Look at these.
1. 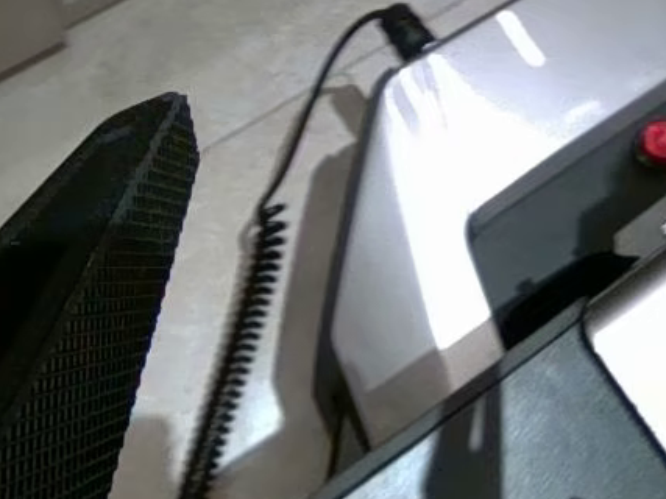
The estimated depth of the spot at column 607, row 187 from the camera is 0.569 meters.
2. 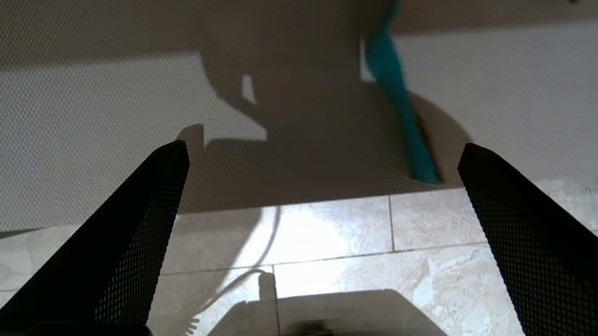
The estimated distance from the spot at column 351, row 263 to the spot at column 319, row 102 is 0.509 meters.
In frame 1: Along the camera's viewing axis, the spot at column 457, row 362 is 0.546 meters out.
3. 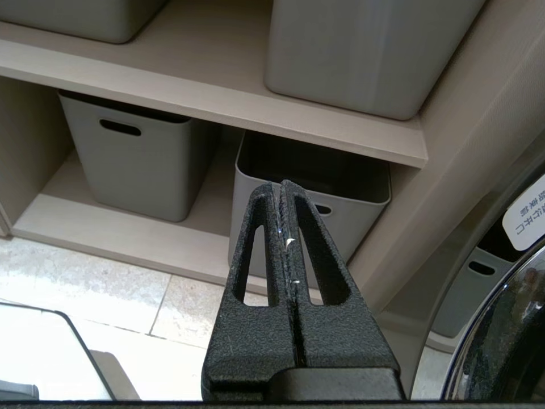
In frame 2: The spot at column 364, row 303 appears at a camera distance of 0.635 meters.
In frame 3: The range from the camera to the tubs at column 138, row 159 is 0.734 meters.
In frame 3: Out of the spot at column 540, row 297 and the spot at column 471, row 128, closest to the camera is the spot at column 540, row 297.
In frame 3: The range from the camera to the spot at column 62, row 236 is 0.798 meters.
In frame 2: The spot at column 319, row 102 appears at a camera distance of 0.172 meters.
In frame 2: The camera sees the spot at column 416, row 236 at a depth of 0.643 meters.
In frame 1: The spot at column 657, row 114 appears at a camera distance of 0.578 meters.
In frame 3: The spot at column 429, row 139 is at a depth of 0.546 meters.
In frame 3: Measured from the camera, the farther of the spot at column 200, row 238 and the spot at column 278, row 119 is the spot at column 200, row 238.
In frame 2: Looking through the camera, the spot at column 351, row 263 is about 0.635 meters away.
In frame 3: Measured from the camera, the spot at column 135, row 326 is 0.733 meters away.
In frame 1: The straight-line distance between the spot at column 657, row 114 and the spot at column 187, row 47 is 0.435 meters.
